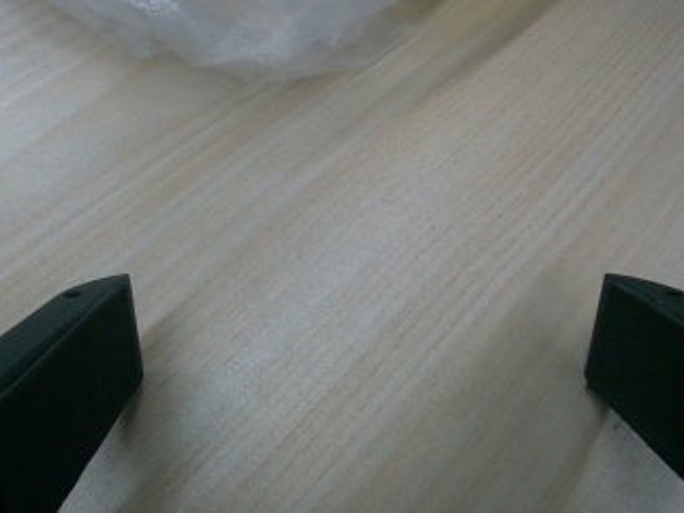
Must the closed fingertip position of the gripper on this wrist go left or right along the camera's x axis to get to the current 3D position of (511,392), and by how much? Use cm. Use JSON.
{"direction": "right", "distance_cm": 3.1}

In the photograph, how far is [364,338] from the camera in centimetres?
10.5

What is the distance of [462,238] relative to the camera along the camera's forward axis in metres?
0.12

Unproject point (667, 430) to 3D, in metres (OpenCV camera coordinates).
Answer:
(0.051, 0.027, 0.073)

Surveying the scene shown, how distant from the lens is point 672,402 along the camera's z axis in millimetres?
72

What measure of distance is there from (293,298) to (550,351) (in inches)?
2.33

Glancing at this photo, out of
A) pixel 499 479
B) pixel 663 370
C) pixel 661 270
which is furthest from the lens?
pixel 661 270

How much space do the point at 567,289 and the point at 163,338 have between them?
9.5 centimetres

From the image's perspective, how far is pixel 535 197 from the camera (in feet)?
0.40

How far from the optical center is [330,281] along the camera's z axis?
0.364 ft

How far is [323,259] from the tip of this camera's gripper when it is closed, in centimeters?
1.2

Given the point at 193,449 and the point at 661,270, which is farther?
the point at 661,270

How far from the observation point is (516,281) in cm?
11.2

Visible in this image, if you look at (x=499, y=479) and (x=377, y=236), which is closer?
(x=499, y=479)

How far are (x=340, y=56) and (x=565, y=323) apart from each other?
0.324ft

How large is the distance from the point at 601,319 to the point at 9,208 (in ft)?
0.46

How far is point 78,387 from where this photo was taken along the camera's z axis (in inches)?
2.51

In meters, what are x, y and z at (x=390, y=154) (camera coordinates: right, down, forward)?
(0.013, -0.028, 0.128)

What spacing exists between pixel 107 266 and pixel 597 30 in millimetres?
163

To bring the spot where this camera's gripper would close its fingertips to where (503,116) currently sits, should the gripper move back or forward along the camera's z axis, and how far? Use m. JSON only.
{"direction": "forward", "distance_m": 0.021}

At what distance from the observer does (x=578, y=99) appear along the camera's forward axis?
13.8cm

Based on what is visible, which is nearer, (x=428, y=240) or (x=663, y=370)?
(x=663, y=370)

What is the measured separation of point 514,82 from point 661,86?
0.144 ft

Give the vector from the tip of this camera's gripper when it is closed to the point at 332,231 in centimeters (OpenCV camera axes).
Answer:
(-0.8, -1.4, 0.3)

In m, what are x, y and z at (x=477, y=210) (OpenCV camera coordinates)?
(0.035, -0.012, 0.121)

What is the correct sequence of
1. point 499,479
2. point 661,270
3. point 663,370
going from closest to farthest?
point 663,370
point 499,479
point 661,270

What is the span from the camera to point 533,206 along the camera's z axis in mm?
122
